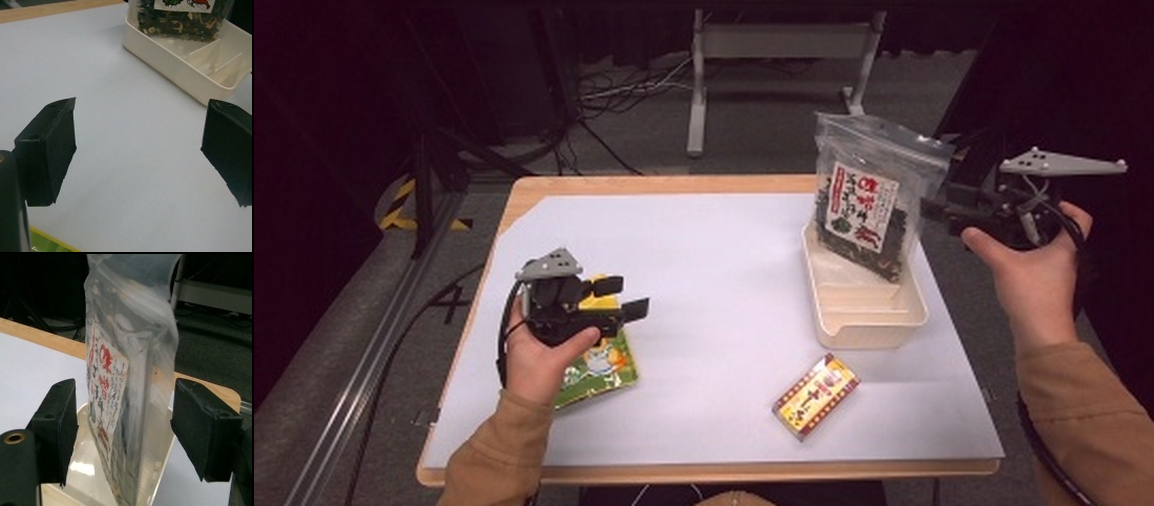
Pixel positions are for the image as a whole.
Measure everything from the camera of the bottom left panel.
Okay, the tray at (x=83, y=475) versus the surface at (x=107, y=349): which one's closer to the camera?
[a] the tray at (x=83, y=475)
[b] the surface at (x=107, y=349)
b
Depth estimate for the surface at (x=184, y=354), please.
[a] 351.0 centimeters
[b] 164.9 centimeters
b
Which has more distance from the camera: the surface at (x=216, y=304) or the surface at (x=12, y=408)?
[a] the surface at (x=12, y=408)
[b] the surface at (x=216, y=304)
b
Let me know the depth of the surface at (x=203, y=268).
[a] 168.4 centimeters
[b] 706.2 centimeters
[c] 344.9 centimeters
a
